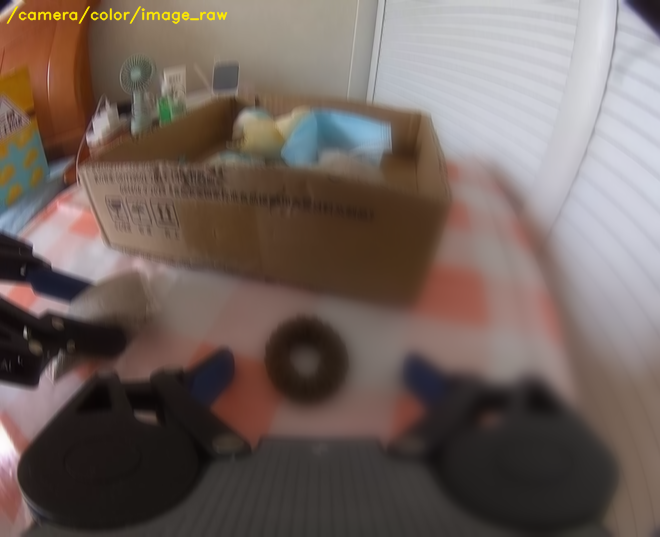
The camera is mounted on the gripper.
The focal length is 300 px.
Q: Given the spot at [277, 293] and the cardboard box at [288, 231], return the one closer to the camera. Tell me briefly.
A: I'd say the cardboard box at [288, 231].
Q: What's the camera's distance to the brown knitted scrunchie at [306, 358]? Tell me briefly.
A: It's about 15.9 cm away.
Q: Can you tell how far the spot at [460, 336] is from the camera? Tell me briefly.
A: About 17.0 cm from the camera.
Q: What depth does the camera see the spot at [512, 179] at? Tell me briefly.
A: About 34.8 cm.
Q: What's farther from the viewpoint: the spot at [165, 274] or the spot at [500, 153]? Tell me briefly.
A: Probably the spot at [500, 153].
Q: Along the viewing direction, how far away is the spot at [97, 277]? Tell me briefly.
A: The depth is 19.5 cm.
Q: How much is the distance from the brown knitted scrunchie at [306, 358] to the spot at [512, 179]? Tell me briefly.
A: Around 38.3 cm, point to point.
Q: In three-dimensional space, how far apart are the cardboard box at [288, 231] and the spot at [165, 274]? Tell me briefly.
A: Best guess: 10.2 cm.
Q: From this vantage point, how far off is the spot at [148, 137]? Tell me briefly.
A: Estimated at 22.7 cm.
